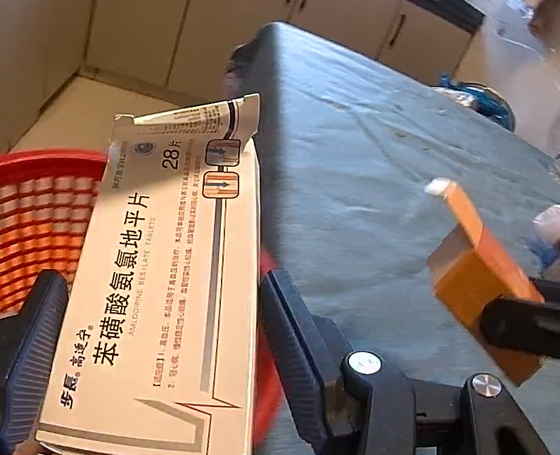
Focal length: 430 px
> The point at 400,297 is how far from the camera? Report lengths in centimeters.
28.0 cm from the camera.
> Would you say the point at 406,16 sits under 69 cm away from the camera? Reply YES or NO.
NO
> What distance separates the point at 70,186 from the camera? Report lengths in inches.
9.6 in, roughly.
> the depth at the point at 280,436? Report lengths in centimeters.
Its depth is about 18.0 cm.
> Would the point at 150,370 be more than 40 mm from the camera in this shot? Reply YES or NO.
YES
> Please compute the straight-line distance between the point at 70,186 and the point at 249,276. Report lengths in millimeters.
It's about 178 mm.
